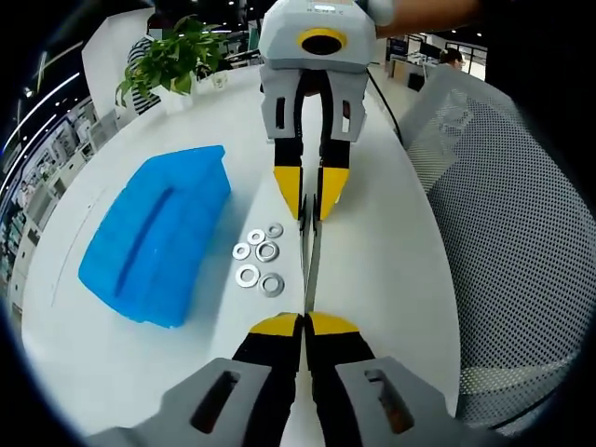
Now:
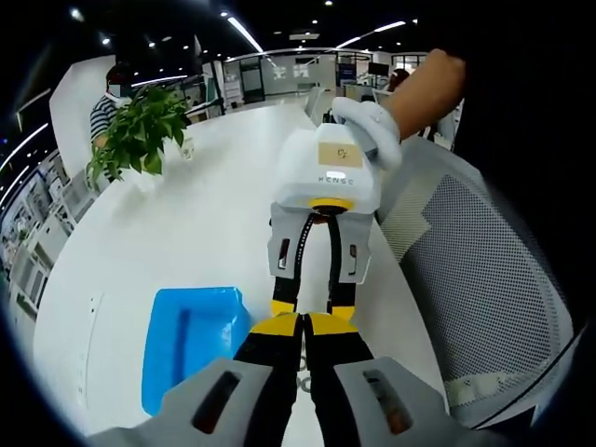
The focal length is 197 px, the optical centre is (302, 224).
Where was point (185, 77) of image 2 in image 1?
[229, 32]
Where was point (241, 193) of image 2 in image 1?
hidden
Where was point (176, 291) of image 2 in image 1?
[161, 157]
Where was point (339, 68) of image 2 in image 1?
[390, 43]
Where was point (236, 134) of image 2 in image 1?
hidden
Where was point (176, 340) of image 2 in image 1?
[148, 216]
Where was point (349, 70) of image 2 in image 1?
[401, 47]
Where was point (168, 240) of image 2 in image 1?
[179, 141]
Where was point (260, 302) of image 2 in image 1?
[247, 183]
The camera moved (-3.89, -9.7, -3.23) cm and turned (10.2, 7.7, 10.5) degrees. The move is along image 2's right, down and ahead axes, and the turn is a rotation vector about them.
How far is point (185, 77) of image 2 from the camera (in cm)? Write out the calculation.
Match in image 1: (229, 32)
Lens distortion: too large to triangulate
Depth by eye ≈ 355.8 cm
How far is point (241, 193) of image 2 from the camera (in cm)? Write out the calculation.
Match in image 1: hidden, so can't triangulate
Depth by eye ≈ 43.6 cm
